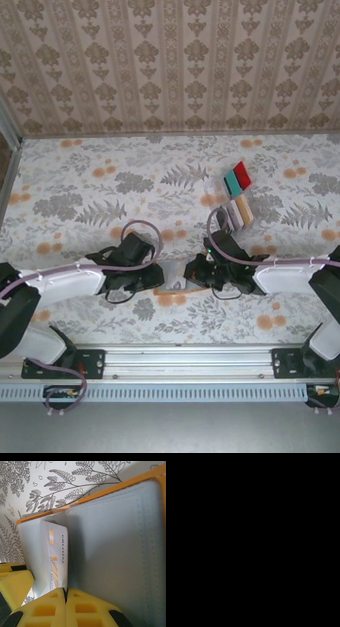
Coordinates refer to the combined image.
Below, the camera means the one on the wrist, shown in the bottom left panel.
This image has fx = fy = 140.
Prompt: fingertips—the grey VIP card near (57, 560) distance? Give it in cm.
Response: About 2.4 centimetres

